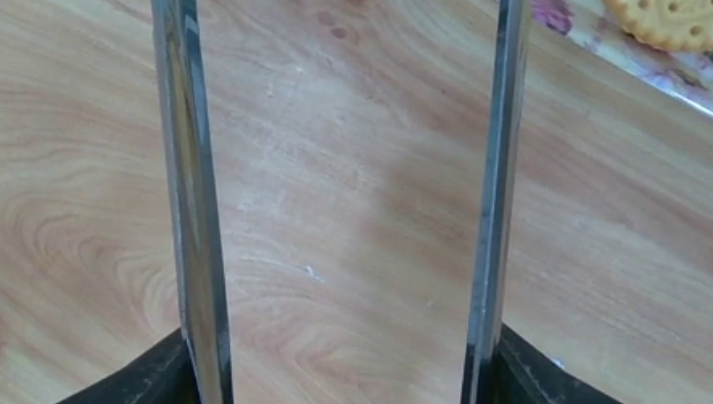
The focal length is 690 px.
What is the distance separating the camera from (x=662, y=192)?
0.202m

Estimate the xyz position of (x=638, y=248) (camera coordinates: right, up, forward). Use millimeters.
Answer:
(84, -14, 205)

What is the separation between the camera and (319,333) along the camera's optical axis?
0.225 m

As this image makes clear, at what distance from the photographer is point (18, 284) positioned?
9.37 inches

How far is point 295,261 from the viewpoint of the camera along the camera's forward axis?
0.222 metres

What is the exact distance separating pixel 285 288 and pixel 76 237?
0.243 feet

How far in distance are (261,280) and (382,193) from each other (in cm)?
4.9

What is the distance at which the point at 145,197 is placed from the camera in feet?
0.741

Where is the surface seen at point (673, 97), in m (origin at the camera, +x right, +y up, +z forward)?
(0.082, 0.027, 0.181)

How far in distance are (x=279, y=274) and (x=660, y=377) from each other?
0.124 m

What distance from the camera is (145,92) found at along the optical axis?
0.220 metres

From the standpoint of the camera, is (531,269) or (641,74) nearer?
(641,74)

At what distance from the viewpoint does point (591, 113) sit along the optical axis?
0.661ft

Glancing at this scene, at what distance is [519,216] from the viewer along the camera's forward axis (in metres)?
0.210

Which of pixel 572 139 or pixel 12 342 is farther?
pixel 12 342

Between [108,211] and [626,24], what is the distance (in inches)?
6.59

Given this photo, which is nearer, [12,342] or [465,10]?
[465,10]

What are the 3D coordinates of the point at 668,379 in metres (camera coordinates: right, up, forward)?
(0.096, -0.055, 0.210)

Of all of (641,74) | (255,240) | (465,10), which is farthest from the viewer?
(255,240)

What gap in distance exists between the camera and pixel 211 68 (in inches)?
8.49

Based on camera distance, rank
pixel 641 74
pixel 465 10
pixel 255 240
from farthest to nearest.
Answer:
pixel 255 240
pixel 465 10
pixel 641 74

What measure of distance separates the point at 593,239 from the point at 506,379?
11.3 cm

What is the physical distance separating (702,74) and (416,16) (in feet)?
0.263
